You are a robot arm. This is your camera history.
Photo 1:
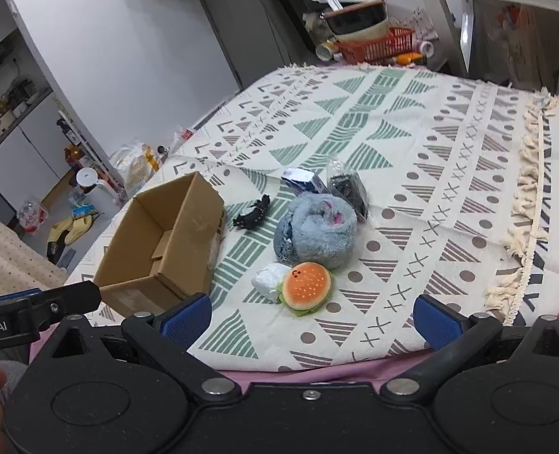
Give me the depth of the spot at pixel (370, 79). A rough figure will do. In camera coordinates, the spot at pixel (370, 79) has a depth of 25 inches.
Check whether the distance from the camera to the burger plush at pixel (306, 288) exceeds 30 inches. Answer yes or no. no
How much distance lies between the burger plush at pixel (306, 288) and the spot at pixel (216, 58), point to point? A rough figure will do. The distance from the burger plush at pixel (306, 288) to the spot at pixel (216, 58) is 69 inches.
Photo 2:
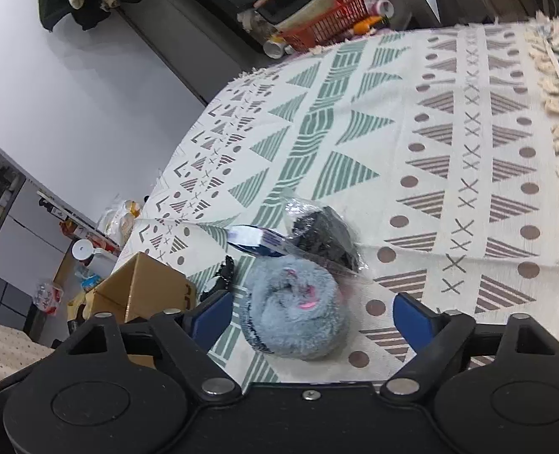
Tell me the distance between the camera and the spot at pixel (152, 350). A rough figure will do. In camera coordinates, the spot at pixel (152, 350) has a depth of 3 inches.
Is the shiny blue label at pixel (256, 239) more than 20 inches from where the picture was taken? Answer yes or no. no
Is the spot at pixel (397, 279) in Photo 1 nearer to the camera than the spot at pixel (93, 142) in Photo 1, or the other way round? The spot at pixel (93, 142) in Photo 1 and the spot at pixel (397, 279) in Photo 1 differ in depth, and the closer of them is the spot at pixel (397, 279) in Photo 1.
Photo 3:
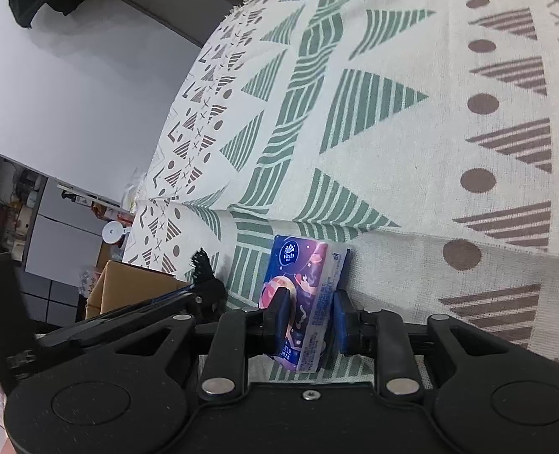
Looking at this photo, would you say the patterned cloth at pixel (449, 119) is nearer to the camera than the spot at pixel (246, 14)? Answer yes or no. yes
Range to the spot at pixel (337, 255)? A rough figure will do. The estimated depth of the spot at pixel (337, 255) from the camera is 6 inches.
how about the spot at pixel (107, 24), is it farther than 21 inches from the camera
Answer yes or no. yes
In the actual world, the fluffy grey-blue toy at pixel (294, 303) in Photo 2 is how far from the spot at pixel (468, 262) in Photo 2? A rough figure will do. The Euclidean distance from the fluffy grey-blue toy at pixel (294, 303) in Photo 2 to the spot at pixel (468, 262) in Photo 2 measures 6 inches.
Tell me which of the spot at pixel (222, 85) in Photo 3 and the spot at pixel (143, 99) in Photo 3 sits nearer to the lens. Of the spot at pixel (143, 99) in Photo 3 and the spot at pixel (222, 85) in Photo 3, the one nearer the lens is the spot at pixel (222, 85) in Photo 3.
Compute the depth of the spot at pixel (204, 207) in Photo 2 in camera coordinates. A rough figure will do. The range from the camera to the spot at pixel (204, 207) in Photo 2 is 20 inches.
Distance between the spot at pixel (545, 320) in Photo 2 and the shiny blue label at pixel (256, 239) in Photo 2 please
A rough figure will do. The straight-line distance between the spot at pixel (545, 320) in Photo 2 and the shiny blue label at pixel (256, 239) in Photo 2 is 9 inches.
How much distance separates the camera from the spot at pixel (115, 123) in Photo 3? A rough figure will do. The distance between the camera and the spot at pixel (115, 123) in Photo 3 comes out to 50 inches.
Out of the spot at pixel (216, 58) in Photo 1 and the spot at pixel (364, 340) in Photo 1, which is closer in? For the spot at pixel (216, 58) in Photo 1 versus the spot at pixel (364, 340) in Photo 1, closer to the camera is the spot at pixel (364, 340) in Photo 1.
